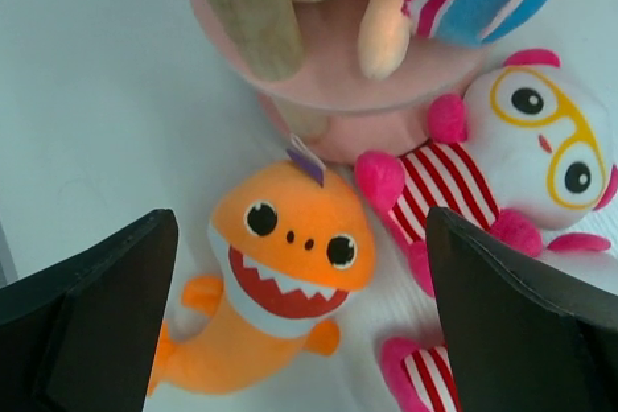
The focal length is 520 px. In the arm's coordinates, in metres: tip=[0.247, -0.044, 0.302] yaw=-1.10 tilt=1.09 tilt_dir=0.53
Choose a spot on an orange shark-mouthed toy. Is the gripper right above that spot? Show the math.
Orange shark-mouthed toy: pixel (283, 263)
Where the gripper would land: (338, 248)
Error right in the picture ≈ -0.036 m
Error up in the picture ≈ -0.010 m
Picture right, in the arm's axes = (cos(yaw), sin(yaw)) = (cos(-1.10), sin(-1.10)) = (0.454, -0.891)
Picture up, in the arm's axes = (-sin(yaw), cos(yaw)) = (0.891, 0.454)
Move = error right × picture right + error up × picture up = -0.036 × (0.454, -0.891) + (-0.010) × (0.891, 0.454) = (-0.025, 0.028) m
Goal = tip + move = (0.247, -0.044) + (-0.025, 0.028) = (0.222, -0.016) m
Length of the move = √((-0.025)² + 0.028²) = 0.038 m
Lined up (within 0.02 m)? 0.038 ≥ 0.02, so no
